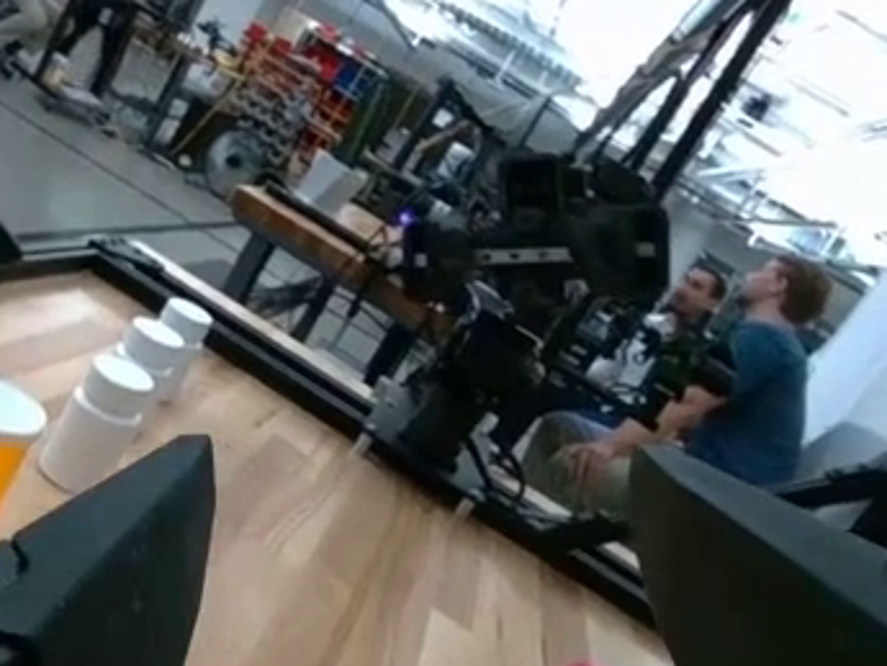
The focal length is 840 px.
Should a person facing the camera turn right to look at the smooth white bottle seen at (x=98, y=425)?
yes
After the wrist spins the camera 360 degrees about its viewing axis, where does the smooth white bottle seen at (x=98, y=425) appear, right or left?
left
